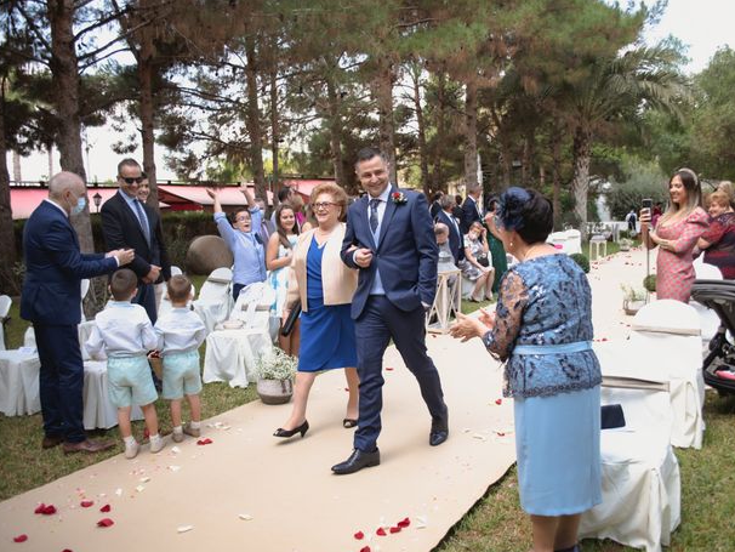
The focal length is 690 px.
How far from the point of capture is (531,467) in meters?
2.86

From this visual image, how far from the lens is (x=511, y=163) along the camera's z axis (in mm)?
33158

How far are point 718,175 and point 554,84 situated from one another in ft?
56.4

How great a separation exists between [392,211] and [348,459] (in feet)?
5.27

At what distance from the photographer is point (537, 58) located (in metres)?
23.1

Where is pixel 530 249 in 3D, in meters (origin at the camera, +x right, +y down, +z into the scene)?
(0.69, -0.11, 2.93)

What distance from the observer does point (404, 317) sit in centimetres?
444

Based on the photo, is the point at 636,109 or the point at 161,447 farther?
the point at 636,109

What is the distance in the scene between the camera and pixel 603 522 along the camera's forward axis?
3.34 m

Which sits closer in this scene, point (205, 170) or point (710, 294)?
point (710, 294)

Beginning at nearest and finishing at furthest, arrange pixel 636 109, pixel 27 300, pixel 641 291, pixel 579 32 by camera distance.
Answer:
pixel 27 300
pixel 641 291
pixel 579 32
pixel 636 109

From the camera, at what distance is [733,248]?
7.21m

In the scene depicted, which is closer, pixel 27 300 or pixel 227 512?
pixel 227 512

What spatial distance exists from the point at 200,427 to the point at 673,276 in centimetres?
388

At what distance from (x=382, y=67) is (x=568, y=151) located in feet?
89.8

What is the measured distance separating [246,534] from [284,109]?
19.6m

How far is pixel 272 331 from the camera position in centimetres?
780

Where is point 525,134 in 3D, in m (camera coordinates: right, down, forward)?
(7.08, -6.35, 30.73)

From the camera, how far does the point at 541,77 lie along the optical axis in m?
25.0

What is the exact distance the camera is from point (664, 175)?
43.2 m

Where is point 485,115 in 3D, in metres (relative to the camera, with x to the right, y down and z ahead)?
(5.67, -7.68, 32.91)

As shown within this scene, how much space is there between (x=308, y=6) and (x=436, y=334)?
6.23 m

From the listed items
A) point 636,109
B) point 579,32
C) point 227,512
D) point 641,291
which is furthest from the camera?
point 636,109
